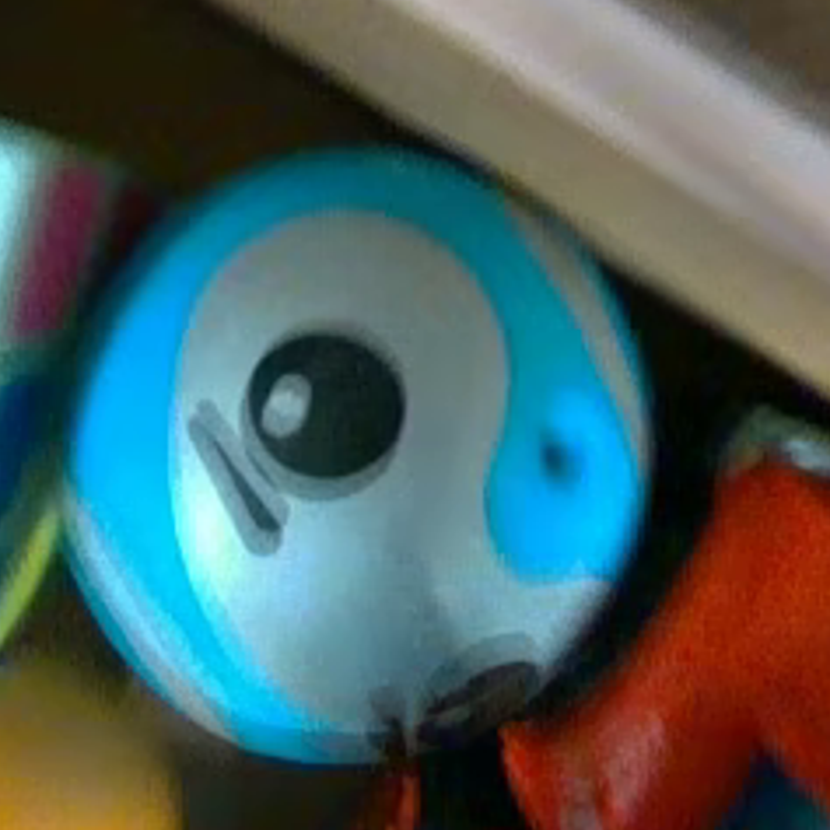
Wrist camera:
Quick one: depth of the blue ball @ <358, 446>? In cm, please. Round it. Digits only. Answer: 9
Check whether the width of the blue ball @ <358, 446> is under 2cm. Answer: nope
